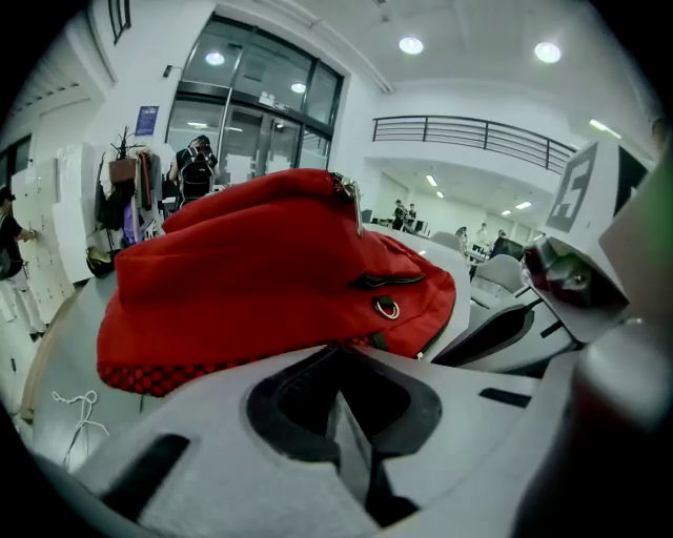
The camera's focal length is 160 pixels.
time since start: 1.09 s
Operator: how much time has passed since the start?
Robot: 1.09 seconds
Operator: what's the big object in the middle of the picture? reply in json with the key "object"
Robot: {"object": "red bag"}
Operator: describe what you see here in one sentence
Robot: a fisheye view from a gripper shows a red bag up close in a bright white room, with a few people, a rack of hanging clothes and glass doors in the background.
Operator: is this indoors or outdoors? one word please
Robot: indoors
Operator: Which is at a greater distance from the camera, the surface at (399, 342) or the surface at (224, 154)?
Robot: the surface at (224, 154)
Operator: Which one is closer to the lens, the surface at (287, 255) or the surface at (463, 171), in this image?
Robot: the surface at (287, 255)
Operator: What depth does the camera see the red backpack at (263, 262) at?
Robot: approx. 9.1 centimetres
